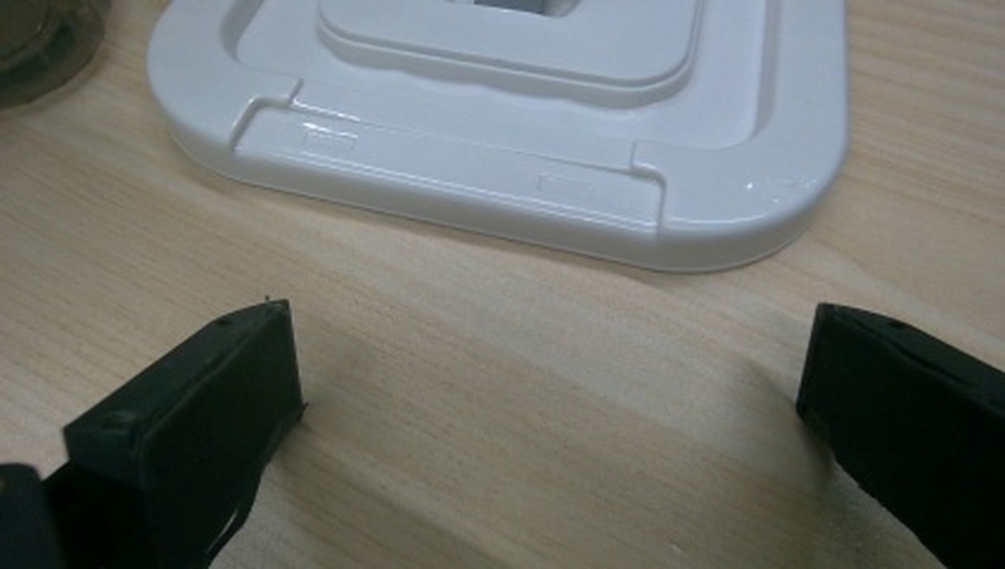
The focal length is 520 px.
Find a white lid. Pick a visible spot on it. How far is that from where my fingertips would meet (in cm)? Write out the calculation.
Where the fingertips would meet: pixel (542, 314), depth ~ 11.2 cm
White lid: pixel (534, 117), depth ~ 12.3 cm
Ahead = object depth - fingertip depth = 12.3 - 11.2 = 1.1 cm
Right of the fingertips ~ -0.1 cm
Down from the fingertips ~ -4.6 cm
Straight-line distance = sqrt(ahead**2 + right**2 + down**2) = sqrt(1.1**2 + (-0.1)**2 + (-4.6)**2) = 4.7 cm
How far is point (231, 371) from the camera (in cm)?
6.5
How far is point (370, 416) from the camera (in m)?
0.097
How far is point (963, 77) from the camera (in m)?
0.137
